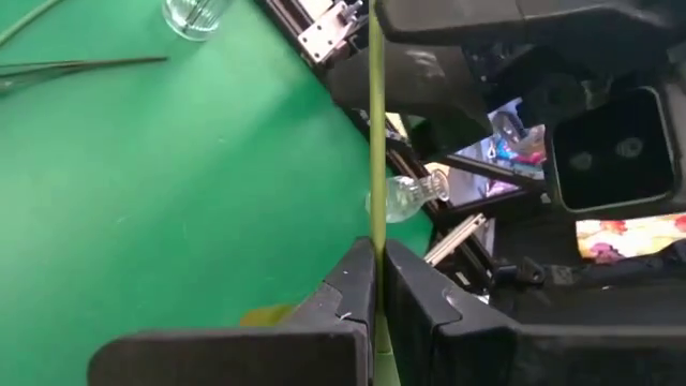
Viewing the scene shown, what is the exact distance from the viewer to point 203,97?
0.427 meters

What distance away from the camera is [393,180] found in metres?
0.560

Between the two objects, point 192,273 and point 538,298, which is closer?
point 192,273

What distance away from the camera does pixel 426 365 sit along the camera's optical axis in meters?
0.063

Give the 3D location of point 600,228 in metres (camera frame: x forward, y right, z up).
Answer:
(2.114, 1.563, -0.201)

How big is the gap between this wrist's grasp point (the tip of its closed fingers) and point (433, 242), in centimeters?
62.4

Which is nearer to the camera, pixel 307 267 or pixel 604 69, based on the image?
pixel 604 69

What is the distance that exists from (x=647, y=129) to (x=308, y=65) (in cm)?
51.6

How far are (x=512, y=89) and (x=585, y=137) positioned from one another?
0.037 metres

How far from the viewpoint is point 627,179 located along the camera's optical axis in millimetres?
136

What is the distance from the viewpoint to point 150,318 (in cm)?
32.8

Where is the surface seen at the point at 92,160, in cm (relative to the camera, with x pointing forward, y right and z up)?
(32.8, -24.2, 3.4)

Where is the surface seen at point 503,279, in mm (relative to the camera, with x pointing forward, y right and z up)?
(793, 359, -191)

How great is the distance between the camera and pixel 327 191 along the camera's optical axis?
0.534m

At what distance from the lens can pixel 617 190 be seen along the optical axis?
13.9 centimetres

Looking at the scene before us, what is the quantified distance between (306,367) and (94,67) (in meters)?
0.429

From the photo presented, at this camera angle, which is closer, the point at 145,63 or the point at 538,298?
the point at 145,63

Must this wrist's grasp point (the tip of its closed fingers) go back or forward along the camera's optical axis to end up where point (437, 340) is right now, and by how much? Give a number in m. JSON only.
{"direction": "back", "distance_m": 0.052}

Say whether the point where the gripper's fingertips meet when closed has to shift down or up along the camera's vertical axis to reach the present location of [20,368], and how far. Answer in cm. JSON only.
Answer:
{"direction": "down", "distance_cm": 11.1}

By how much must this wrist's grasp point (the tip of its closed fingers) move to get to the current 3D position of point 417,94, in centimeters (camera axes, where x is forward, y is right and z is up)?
(2.2, 1.7, 5.7)

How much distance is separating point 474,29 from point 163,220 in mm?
357

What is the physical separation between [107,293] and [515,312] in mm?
770

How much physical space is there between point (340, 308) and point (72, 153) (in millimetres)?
363

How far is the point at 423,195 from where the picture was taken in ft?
1.752

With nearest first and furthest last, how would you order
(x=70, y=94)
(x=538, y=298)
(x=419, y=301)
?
(x=419, y=301)
(x=70, y=94)
(x=538, y=298)

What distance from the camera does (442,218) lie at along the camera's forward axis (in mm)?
710

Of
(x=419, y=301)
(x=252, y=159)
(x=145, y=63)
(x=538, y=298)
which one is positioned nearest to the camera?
(x=419, y=301)
